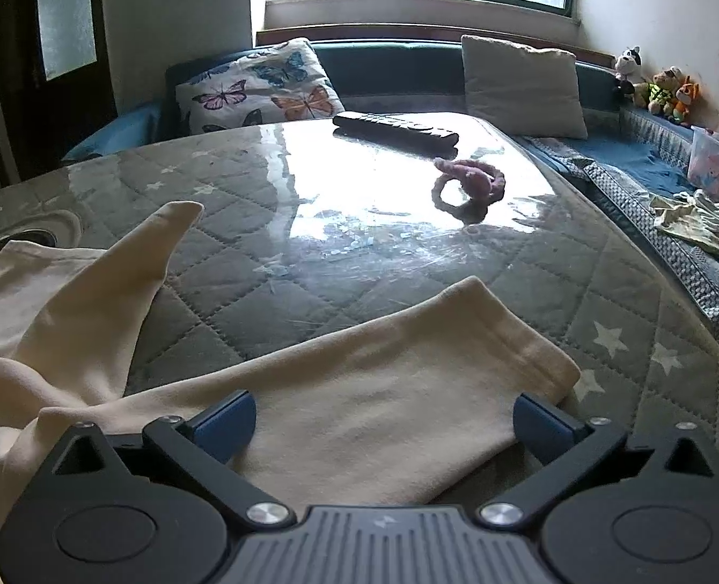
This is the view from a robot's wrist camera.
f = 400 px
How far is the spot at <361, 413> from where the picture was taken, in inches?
6.4 in
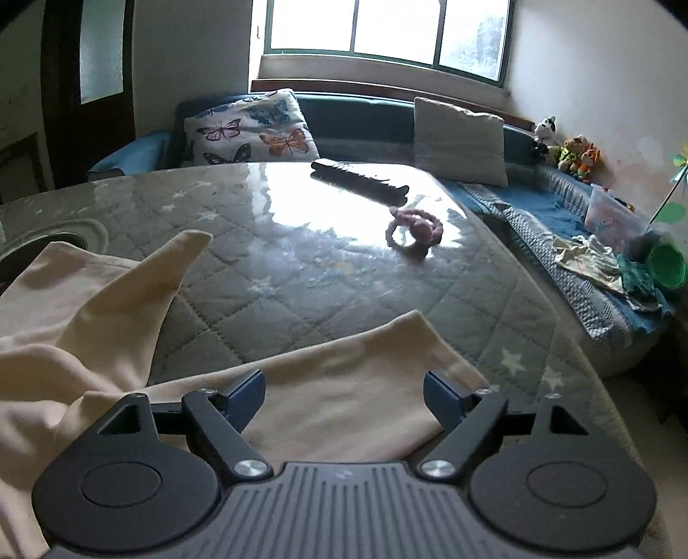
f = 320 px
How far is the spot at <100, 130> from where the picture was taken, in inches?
62.1 in
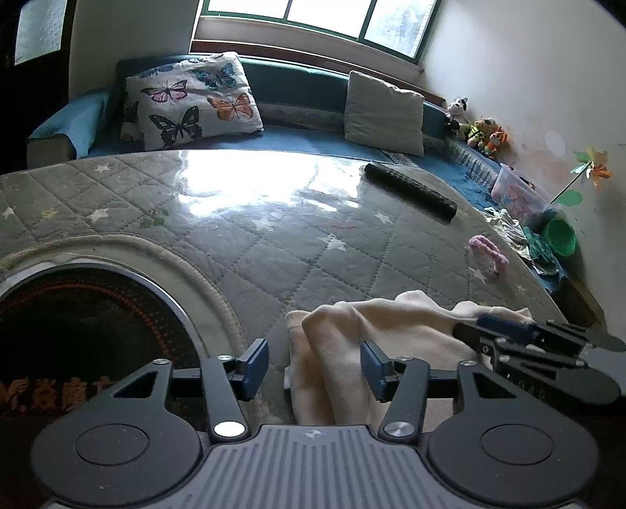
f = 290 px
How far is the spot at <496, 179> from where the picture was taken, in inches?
61.8 in
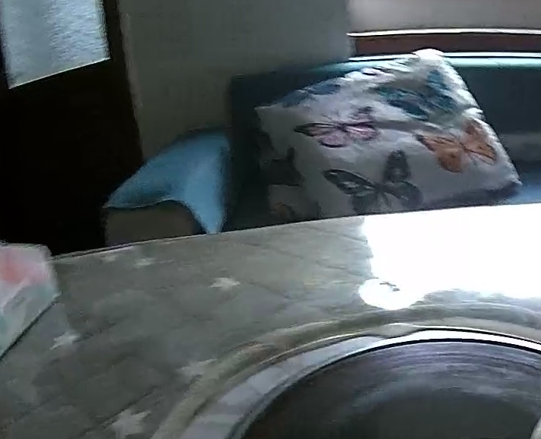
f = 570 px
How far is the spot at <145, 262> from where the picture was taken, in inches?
21.4 in
